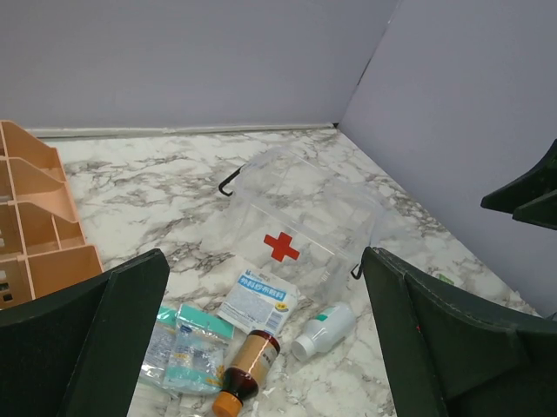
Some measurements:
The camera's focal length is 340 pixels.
Query: Estimate the gauze packet's position minus the fingertip point, component-wise along the camera axes x right, y down, z forward, in inches.
Result: (-1.0, 4.0, 13.1)
